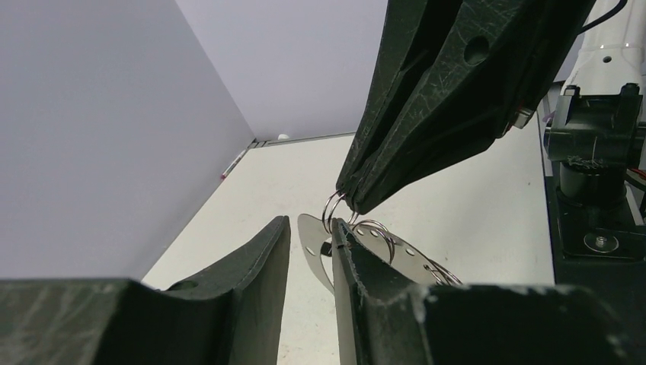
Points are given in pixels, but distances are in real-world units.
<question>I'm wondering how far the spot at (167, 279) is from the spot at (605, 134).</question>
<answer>Around 27.8 inches</answer>
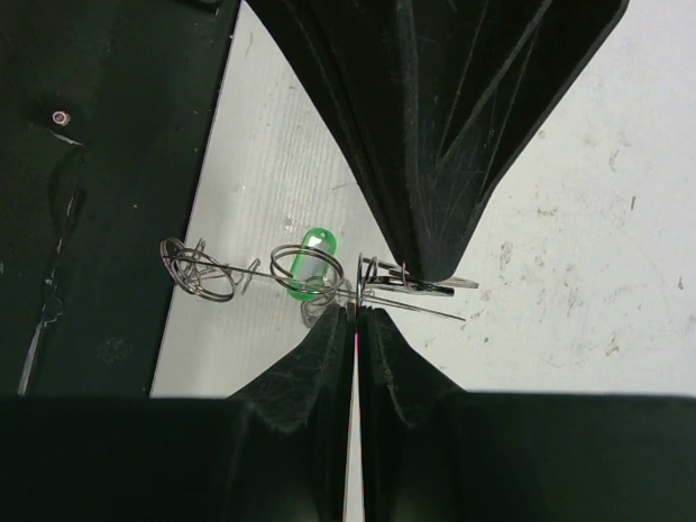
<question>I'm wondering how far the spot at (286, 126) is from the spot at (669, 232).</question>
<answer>Around 13.8 inches</answer>
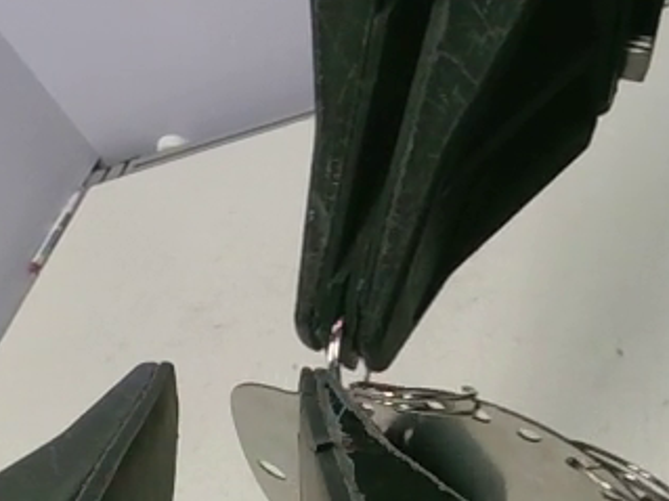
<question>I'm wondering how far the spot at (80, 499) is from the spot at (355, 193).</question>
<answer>Around 3.6 inches</answer>
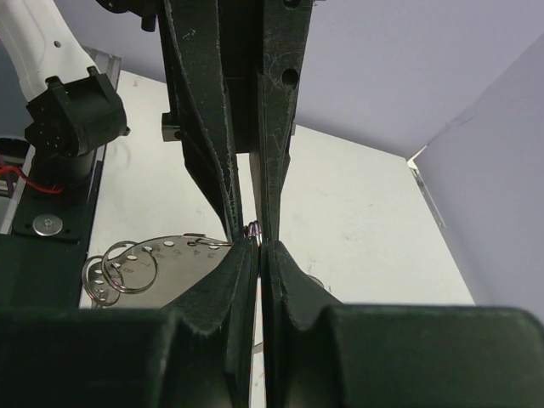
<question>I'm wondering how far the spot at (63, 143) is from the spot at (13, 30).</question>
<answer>Around 4.4 inches</answer>
